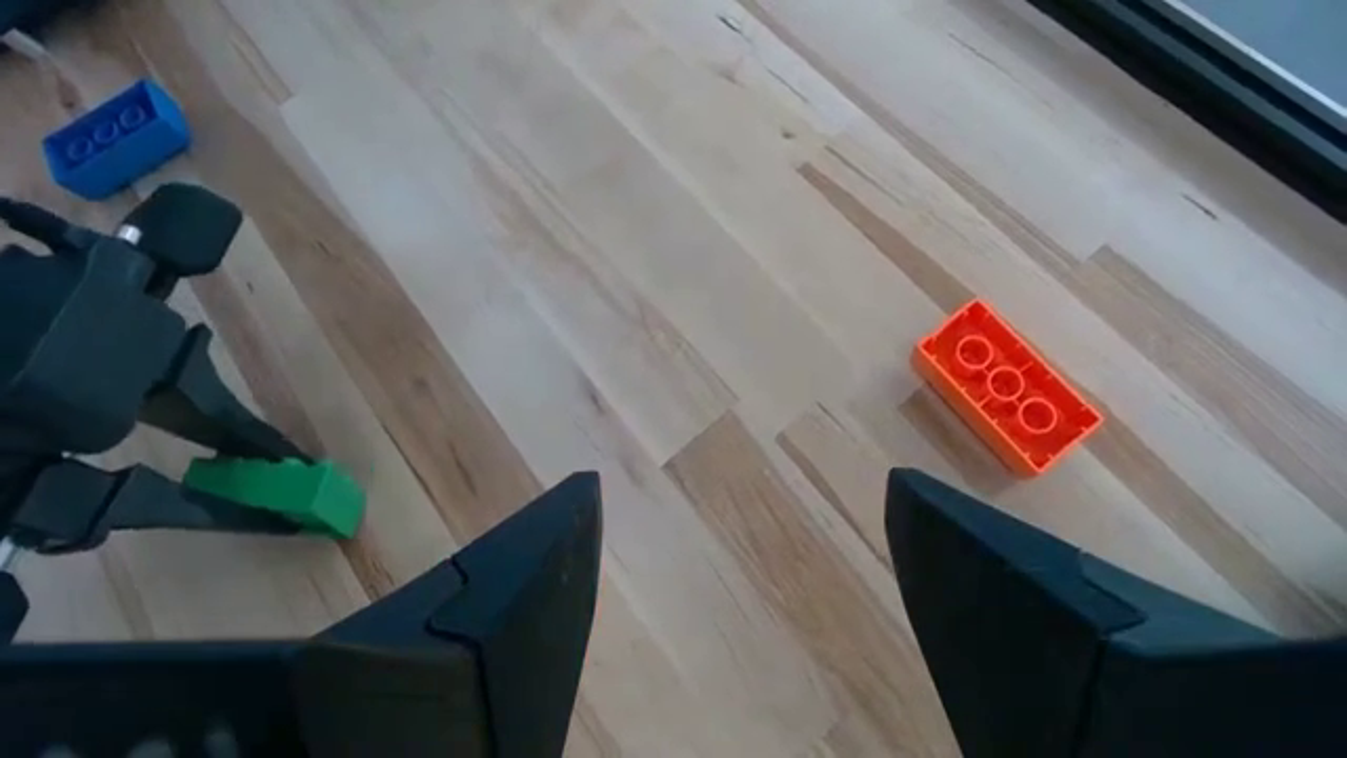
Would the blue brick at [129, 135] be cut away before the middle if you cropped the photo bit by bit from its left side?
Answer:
yes
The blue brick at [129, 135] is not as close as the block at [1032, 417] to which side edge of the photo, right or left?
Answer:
right
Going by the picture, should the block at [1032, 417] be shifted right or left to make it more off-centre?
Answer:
right
